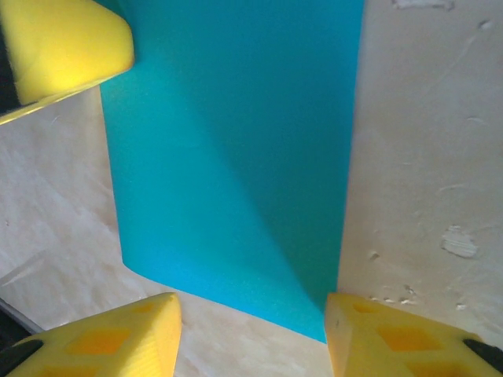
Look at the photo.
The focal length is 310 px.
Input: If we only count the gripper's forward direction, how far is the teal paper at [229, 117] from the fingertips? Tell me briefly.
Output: The teal paper at [229, 117] is 26 mm ahead.
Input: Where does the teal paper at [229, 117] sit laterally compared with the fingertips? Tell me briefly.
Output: Roughly 7 mm left for the teal paper at [229, 117].
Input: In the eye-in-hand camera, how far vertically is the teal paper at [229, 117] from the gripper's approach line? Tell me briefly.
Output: 52 mm up in the wrist view.
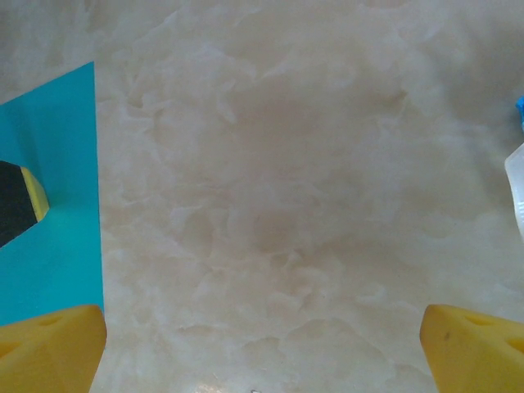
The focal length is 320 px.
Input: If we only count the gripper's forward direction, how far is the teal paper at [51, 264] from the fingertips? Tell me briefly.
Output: The teal paper at [51, 264] is 112 mm ahead.
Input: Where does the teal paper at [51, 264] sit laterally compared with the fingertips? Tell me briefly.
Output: Roughly 146 mm left for the teal paper at [51, 264].
